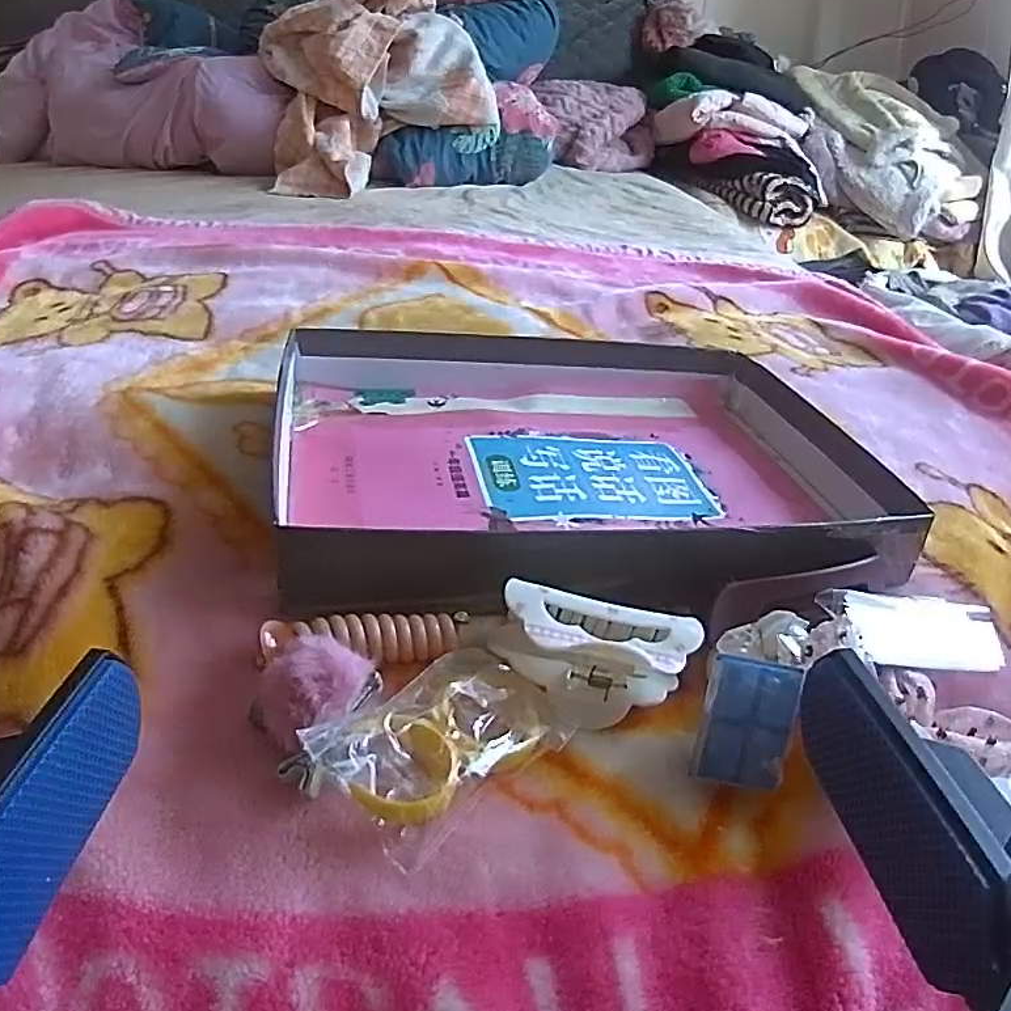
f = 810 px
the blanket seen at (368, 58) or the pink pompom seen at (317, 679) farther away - The blanket.
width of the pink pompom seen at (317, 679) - 26 millimetres.
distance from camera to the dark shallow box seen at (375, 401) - 481 millimetres.
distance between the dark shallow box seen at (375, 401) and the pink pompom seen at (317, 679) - 268 millimetres.
